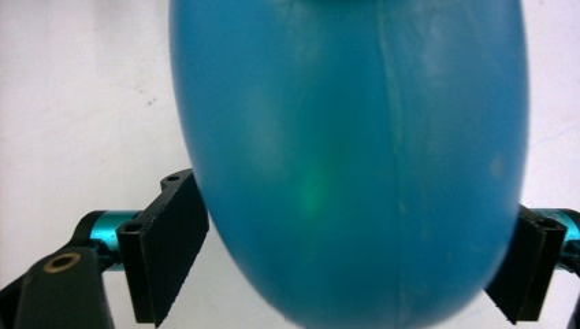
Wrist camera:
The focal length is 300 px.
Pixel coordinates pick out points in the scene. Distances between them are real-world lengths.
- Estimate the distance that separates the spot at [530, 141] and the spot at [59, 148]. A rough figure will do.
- 343 mm
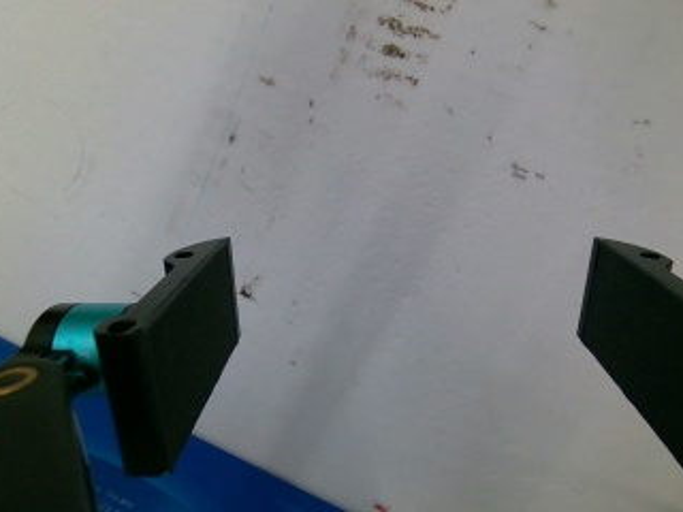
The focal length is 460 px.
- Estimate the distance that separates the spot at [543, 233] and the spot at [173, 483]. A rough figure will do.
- 206 mm
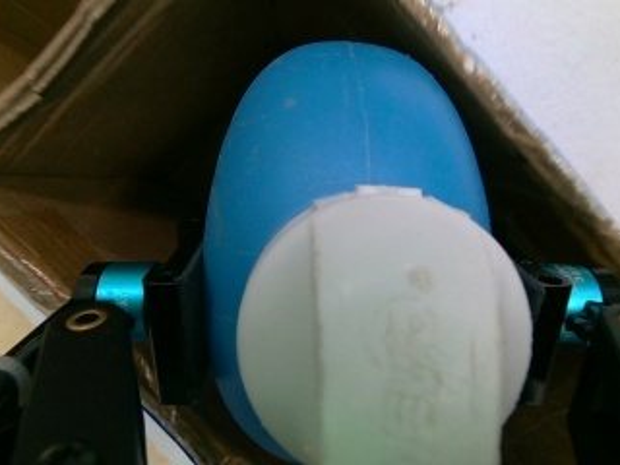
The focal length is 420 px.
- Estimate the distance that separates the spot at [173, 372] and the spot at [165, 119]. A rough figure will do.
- 120 mm
